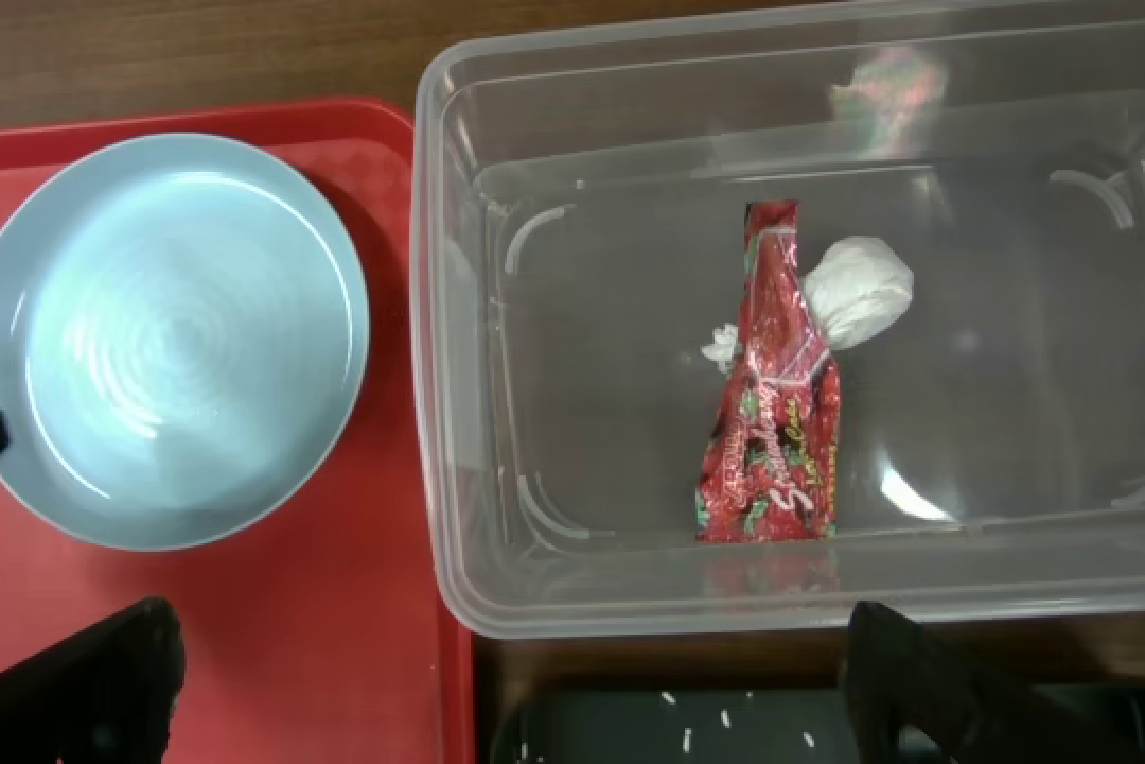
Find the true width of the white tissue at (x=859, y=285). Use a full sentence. The span of the white tissue at (x=859, y=285) from edge to edge is 42 millimetres.
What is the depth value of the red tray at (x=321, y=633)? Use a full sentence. The red tray at (x=321, y=633) appears at a camera distance of 294 millimetres.
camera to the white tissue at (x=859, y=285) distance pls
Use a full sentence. Looking through the camera, the white tissue at (x=859, y=285) is about 267 millimetres away.
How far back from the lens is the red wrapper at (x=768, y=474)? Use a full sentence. From the viewpoint of this photo, the red wrapper at (x=768, y=474) is 270 millimetres away.
